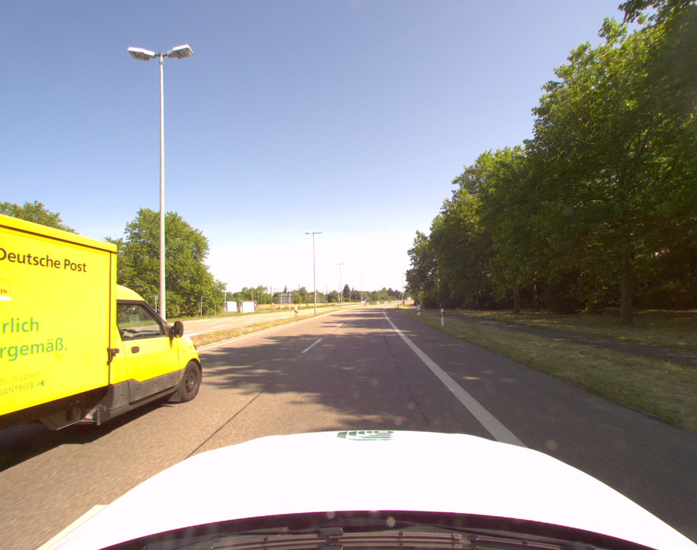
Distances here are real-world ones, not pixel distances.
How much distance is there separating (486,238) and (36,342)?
109 ft

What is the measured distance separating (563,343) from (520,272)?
36.3 feet

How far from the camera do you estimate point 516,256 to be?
1960cm

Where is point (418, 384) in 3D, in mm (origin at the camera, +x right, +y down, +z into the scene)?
(1308, 1996, 6246)

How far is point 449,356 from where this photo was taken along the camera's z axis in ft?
30.5

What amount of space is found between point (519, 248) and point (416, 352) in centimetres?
1259

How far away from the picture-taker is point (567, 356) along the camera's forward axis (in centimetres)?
866

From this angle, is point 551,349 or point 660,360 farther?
point 551,349

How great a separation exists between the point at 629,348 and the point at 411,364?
751 cm

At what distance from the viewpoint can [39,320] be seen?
290 cm

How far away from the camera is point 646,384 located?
5608mm

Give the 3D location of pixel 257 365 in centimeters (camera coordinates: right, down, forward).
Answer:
(-224, 224, 869)

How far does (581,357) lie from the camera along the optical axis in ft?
27.5

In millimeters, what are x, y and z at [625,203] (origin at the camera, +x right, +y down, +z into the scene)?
(14328, -3620, 17730)

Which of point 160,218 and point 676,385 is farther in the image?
point 160,218

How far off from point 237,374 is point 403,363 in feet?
12.5

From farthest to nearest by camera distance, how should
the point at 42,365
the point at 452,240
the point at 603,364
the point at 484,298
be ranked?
the point at 484,298 → the point at 452,240 → the point at 603,364 → the point at 42,365

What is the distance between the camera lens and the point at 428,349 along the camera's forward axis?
10.8 meters

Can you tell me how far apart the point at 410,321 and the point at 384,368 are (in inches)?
769

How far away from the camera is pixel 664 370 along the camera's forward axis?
6825 mm

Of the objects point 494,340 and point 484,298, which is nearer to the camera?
point 494,340

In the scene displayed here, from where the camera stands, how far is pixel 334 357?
9595 millimetres

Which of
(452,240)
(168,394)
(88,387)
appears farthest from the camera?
(452,240)
